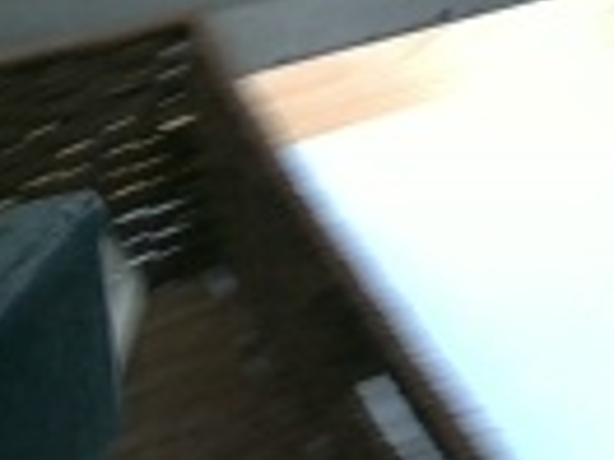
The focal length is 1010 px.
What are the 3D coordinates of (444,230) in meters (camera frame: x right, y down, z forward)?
(0.062, 0.000, 0.447)

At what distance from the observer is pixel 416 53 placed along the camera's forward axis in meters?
0.59

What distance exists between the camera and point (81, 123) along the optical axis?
371 millimetres

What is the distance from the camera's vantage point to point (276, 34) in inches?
67.02

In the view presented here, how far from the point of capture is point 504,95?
0.52 metres

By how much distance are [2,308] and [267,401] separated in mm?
299

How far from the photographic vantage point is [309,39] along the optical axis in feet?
5.54

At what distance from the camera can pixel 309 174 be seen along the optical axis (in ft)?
1.58

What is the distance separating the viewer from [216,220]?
396mm

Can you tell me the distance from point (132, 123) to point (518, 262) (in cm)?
17.1

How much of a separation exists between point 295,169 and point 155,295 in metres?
0.14

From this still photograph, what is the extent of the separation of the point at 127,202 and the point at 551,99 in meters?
0.24

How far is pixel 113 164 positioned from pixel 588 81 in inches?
10.58

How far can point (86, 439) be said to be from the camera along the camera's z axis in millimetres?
94

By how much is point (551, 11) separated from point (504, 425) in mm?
336

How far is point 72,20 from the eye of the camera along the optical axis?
1.76 metres

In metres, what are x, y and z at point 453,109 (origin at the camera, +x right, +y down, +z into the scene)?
(0.077, -0.063, 0.514)

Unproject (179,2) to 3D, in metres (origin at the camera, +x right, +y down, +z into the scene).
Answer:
(-0.217, -0.400, 1.790)
